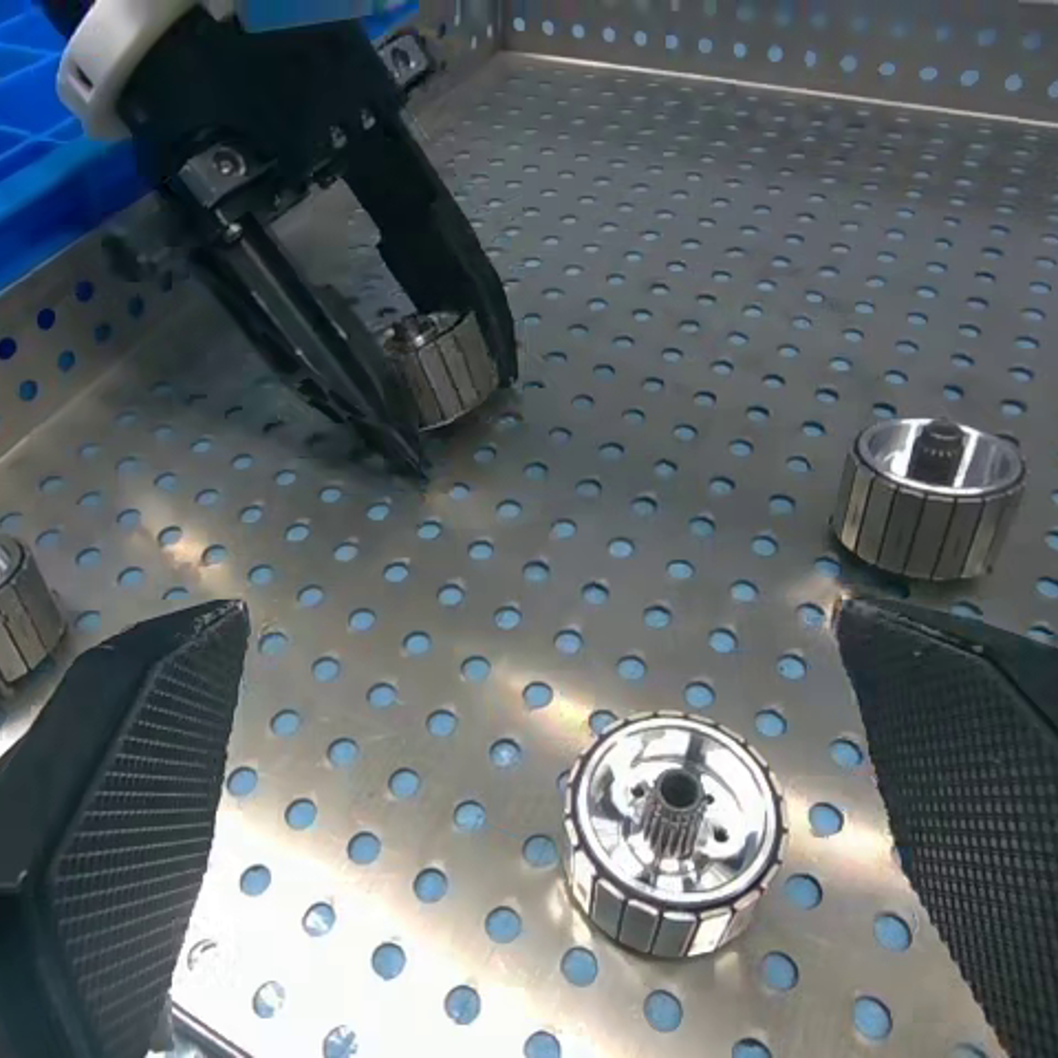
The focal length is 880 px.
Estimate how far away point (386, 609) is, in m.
0.221
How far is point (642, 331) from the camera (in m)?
0.294
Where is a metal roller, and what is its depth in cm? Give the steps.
Pixel: (931, 486)
Opposite edges: (905, 573), (950, 423)
Span in pixels = √((950 - 905)² + (573 - 423)²) = 157 px
Real span ≈ 3.7 cm
Distance = focal length · real span / span in pixels = 880 · 3.7 / 157 = 20.7 cm
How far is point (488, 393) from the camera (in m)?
0.257
